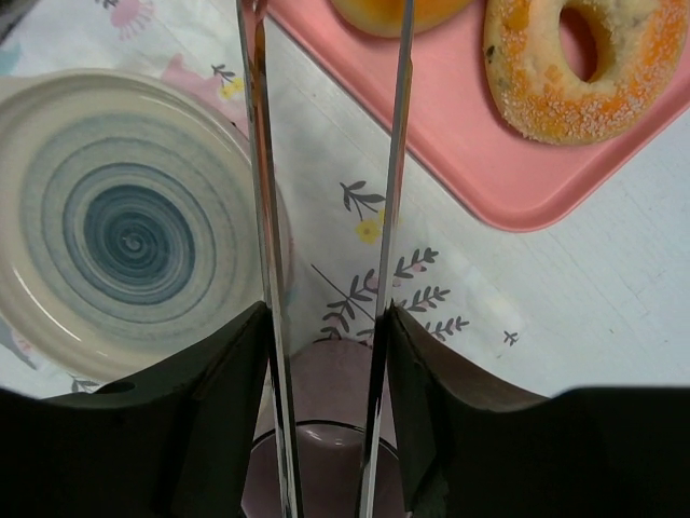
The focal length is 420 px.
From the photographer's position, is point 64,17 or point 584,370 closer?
point 64,17

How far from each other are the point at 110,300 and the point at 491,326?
237 mm

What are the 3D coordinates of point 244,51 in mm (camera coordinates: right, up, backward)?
(-53, 111, -218)

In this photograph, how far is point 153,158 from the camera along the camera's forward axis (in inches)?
9.10

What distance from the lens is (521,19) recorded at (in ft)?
0.582

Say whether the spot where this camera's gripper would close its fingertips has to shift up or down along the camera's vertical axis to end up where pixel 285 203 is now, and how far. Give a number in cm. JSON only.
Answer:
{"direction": "up", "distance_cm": 5.2}

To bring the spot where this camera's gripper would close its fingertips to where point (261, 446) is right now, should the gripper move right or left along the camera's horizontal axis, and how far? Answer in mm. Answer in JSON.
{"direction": "left", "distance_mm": 36}

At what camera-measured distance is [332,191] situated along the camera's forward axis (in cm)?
23.9

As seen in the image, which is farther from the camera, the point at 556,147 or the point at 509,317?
the point at 509,317

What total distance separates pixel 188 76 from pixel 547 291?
23.7cm

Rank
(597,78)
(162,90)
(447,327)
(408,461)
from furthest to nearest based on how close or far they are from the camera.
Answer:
(447,327), (162,90), (597,78), (408,461)

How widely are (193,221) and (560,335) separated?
0.231m

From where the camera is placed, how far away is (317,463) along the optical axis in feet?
0.909

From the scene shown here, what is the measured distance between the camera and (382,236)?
0.806 feet

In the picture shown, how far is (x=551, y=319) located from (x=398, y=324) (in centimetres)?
17.5

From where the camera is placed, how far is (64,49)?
0.222 m

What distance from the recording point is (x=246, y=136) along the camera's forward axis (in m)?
0.232

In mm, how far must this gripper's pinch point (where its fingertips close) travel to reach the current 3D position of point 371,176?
110

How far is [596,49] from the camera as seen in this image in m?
0.197

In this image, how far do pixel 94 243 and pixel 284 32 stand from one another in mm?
163

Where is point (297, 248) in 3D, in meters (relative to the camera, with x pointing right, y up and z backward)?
(-0.028, 0.010, -0.249)

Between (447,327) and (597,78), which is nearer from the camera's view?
(597,78)

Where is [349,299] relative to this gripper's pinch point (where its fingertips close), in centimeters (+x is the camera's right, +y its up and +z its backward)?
(0.9, -0.4, -10.9)

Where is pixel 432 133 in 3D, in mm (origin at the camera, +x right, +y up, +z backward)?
(46, 70, -224)

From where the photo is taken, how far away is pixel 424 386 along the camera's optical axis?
8.0cm

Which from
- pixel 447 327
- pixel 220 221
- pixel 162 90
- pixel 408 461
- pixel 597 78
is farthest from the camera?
pixel 447 327

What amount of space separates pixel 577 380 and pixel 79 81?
33.5 centimetres
